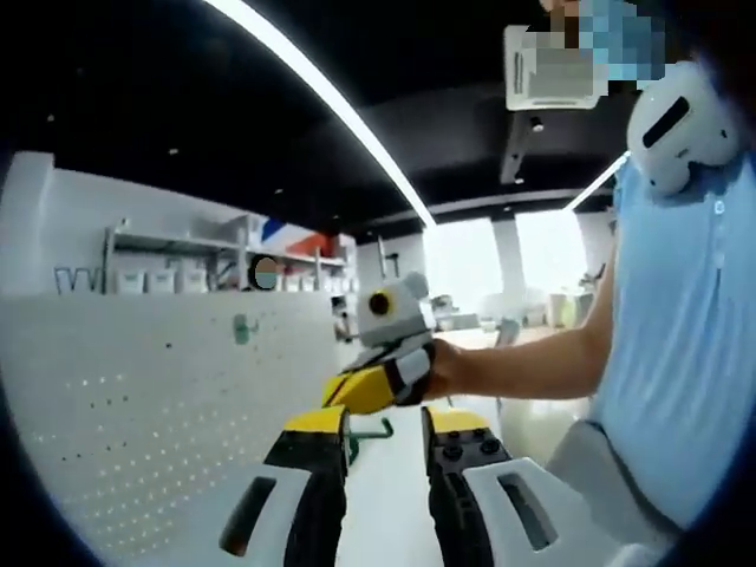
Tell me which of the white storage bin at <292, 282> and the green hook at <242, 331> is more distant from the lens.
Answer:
white storage bin
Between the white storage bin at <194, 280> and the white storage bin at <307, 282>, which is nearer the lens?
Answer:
white storage bin at <194, 280>
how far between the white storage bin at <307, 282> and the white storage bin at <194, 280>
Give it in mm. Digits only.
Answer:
1954
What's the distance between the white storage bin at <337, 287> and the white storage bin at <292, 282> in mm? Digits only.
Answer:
1307
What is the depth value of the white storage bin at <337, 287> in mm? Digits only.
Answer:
4538
